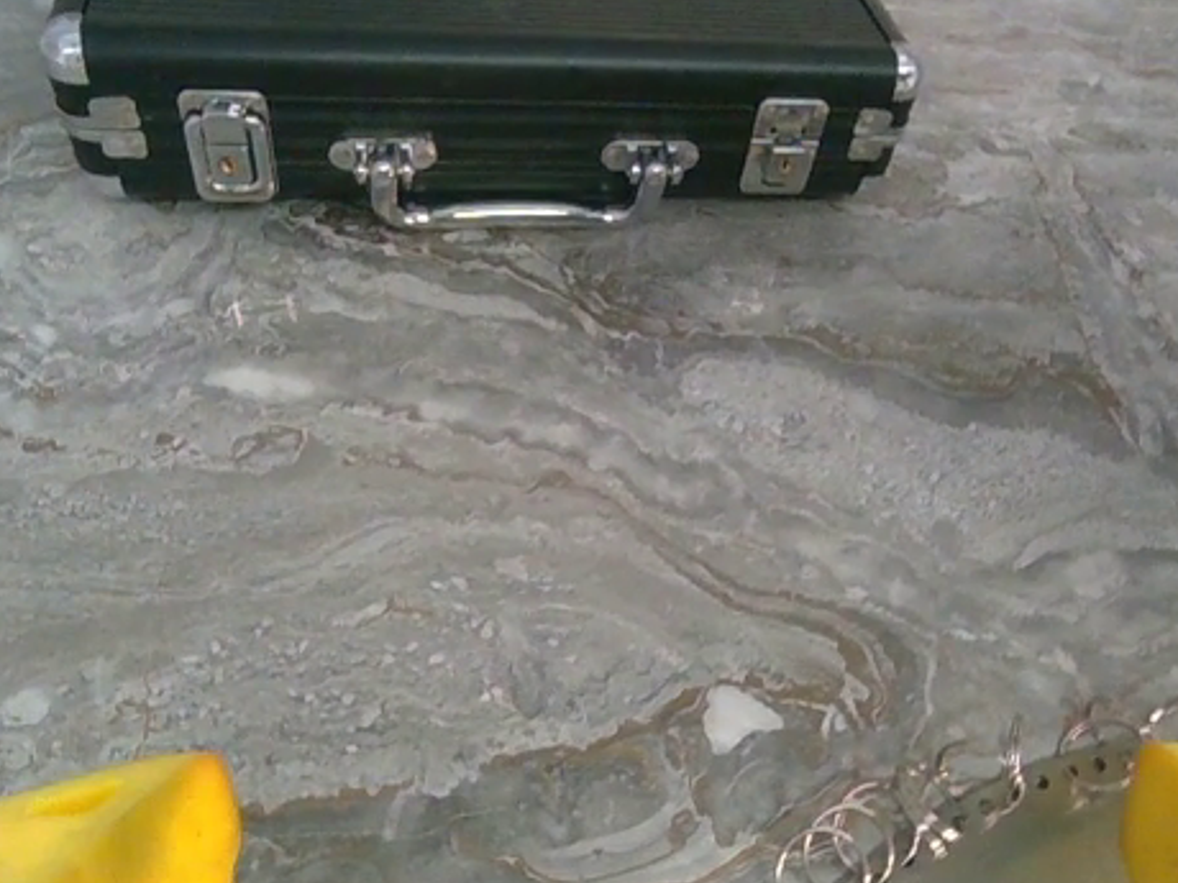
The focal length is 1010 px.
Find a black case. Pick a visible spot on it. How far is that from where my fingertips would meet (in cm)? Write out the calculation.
Where the fingertips would meet: pixel (674, 807), depth ≈ 9.3 cm
Black case: pixel (472, 21), depth ≈ 34.0 cm
Forward = object depth − fingertip depth = 34.0 − 9.3 = 24.7 cm
Right of the fingertips ≈ -6.5 cm
Down from the fingertips ≈ -17.4 cm
Total distance = √(forward² + right² + down²) = √(24.7² + (-6.5)² + (-17.4)²) = 30.9 cm
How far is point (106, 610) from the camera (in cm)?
26.4
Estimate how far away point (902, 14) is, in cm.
53.3
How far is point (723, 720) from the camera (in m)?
0.272
